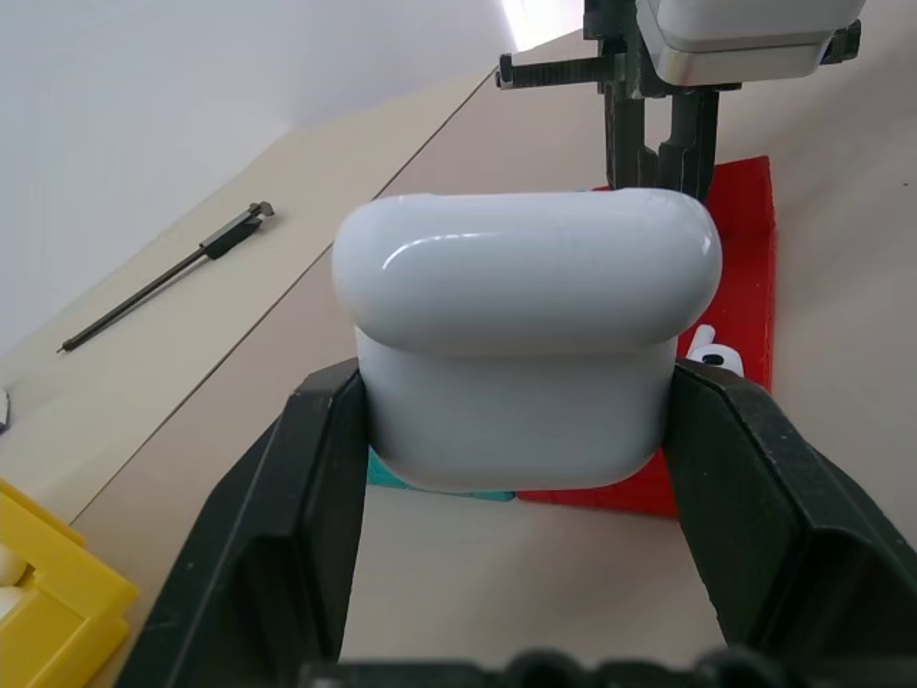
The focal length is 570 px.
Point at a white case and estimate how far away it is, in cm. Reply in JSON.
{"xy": [522, 328], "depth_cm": 7.5}
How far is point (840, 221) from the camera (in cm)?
21.9
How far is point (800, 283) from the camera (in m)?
0.202
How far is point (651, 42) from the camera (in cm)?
13.5
